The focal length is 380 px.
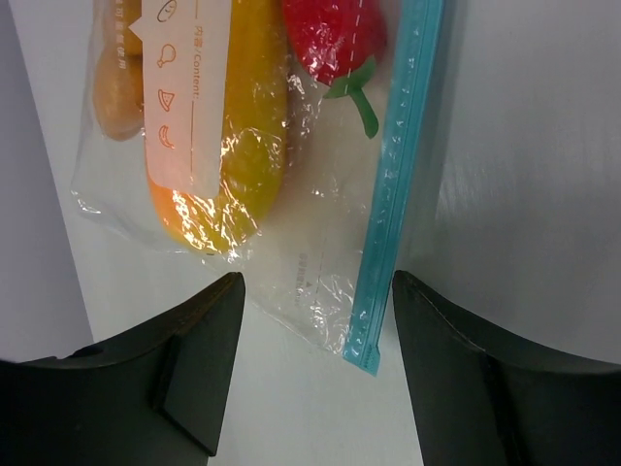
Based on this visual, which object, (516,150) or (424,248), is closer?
(516,150)

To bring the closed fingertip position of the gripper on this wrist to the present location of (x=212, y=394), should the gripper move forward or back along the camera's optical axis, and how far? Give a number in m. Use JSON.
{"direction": "back", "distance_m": 0.041}

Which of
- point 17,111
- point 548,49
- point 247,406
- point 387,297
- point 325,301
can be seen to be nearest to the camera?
point 548,49

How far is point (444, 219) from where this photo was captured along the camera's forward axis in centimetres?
12.9

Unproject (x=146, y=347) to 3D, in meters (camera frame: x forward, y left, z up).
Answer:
(0.076, 0.034, -0.023)

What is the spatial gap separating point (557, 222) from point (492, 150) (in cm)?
2.8

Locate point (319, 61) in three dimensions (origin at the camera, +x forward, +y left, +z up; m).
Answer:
(0.121, -0.001, 0.055)

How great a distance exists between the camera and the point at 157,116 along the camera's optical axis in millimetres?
136

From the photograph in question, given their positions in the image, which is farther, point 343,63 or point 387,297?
point 387,297

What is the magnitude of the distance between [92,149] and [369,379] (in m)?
0.313

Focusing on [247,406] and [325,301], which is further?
[247,406]

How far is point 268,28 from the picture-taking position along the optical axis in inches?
4.84

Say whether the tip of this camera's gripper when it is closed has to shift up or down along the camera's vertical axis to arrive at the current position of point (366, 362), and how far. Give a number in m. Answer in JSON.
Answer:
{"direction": "down", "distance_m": 0.031}

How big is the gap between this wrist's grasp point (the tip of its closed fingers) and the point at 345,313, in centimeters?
2.8

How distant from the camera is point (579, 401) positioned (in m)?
0.048

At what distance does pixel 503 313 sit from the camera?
0.400 ft

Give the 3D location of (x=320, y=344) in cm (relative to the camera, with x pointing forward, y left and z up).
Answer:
(18.4, -0.3, -5.4)

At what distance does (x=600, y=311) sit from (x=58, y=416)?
0.125m

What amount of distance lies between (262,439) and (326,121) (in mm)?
201

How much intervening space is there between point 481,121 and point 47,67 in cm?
43.7

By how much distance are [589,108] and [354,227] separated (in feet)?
0.282

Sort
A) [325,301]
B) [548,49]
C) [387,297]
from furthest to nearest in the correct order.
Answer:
1. [325,301]
2. [387,297]
3. [548,49]

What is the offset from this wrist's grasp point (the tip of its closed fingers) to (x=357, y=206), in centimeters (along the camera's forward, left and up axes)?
(0.4, -1.6, 3.0)

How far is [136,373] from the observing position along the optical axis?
0.214ft

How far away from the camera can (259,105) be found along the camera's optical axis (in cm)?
13.1

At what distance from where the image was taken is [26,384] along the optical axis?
4.5 centimetres

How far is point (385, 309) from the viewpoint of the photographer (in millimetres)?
154
